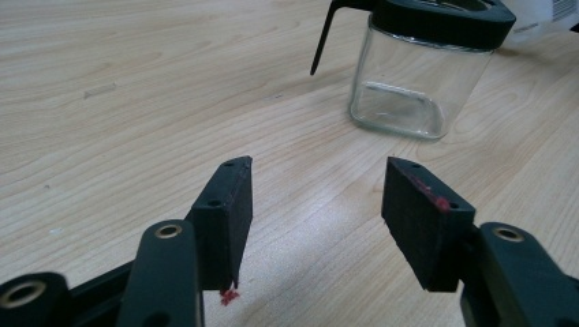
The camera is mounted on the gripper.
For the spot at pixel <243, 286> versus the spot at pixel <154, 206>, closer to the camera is the spot at pixel <243, 286>.
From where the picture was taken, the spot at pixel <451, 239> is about 2.8 in away.
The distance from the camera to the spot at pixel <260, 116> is 8.3 in.
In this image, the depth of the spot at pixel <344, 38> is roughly 12.9 in.
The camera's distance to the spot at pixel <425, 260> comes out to 3.0 in.
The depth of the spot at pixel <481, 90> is 10.6 in.
